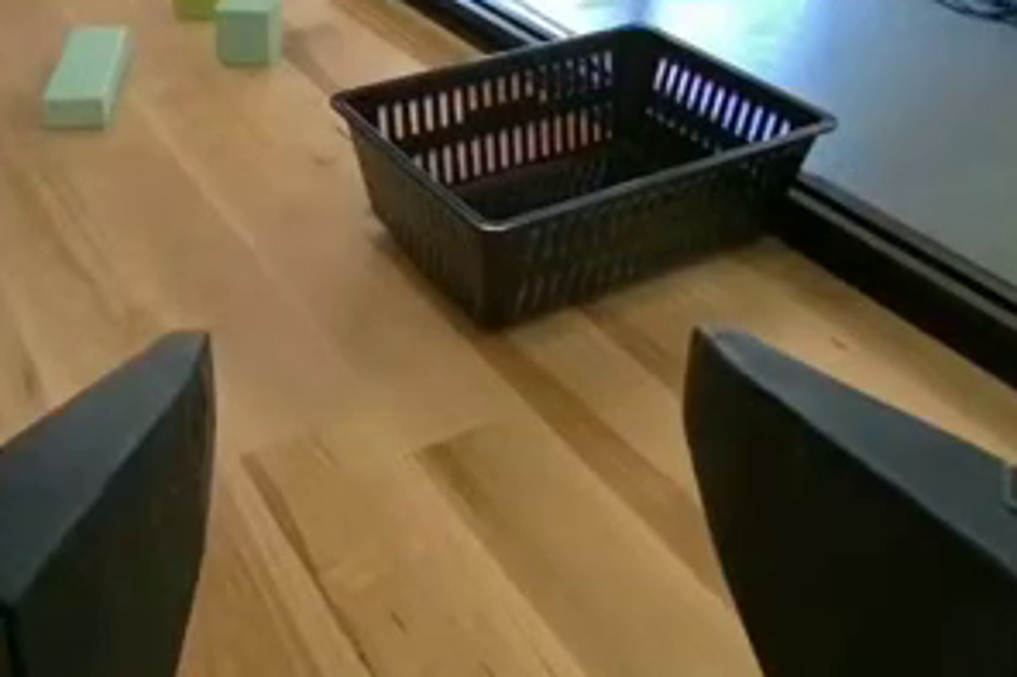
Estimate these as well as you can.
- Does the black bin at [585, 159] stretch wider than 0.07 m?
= Yes.
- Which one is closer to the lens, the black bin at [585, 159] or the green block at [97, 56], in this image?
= black bin
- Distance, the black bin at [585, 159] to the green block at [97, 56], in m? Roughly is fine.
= 0.25
